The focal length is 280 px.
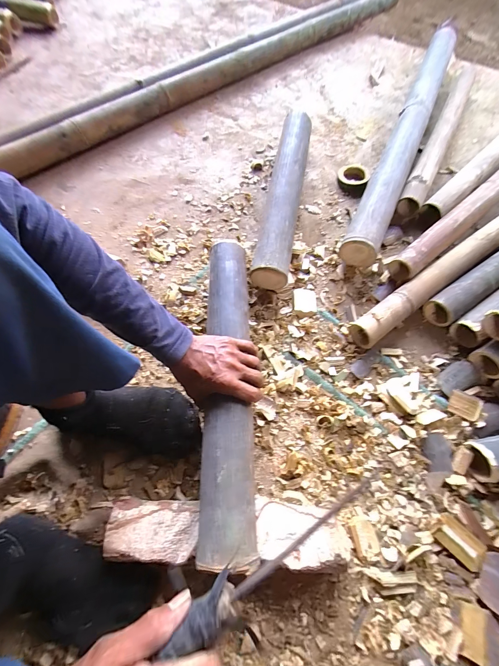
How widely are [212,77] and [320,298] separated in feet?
2.46

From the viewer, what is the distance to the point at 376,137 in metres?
0.79

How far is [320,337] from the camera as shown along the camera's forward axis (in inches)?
22.24

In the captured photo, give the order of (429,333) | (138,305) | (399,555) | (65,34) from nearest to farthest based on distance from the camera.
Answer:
(138,305) < (399,555) < (429,333) < (65,34)

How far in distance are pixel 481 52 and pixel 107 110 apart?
5.763 ft

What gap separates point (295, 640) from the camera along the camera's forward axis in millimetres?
386

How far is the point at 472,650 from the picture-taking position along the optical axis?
14.80 inches

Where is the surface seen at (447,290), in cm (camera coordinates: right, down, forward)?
(39.2, -8.4, 56.1)

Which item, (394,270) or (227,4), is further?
(227,4)

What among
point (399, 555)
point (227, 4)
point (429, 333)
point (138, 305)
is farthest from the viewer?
point (227, 4)

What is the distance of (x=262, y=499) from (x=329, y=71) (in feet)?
4.02

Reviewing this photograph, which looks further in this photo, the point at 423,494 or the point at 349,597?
the point at 423,494

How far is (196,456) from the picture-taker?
1.548 ft

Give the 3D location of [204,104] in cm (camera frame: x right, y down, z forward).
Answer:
(-13.2, -66.7, 83.2)

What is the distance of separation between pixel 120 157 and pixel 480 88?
3.706 feet

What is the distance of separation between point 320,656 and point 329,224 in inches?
29.75

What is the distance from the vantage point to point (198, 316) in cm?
57.4

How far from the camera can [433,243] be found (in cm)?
58.8

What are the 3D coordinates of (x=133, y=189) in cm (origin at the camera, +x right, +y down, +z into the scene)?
(-28.9, -36.0, 71.2)

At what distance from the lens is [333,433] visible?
19.46 inches

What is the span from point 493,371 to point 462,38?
171.7cm

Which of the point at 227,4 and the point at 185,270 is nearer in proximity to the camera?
the point at 185,270

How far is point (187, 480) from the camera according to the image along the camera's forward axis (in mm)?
464
